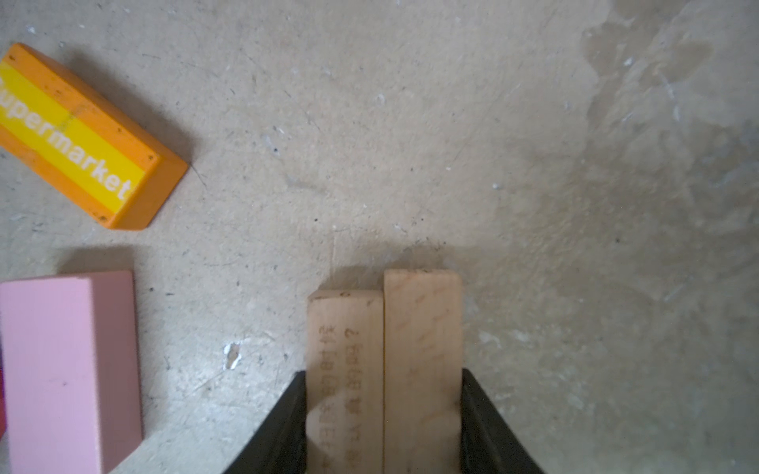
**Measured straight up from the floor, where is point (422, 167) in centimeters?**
0.0

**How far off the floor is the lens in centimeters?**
9.9

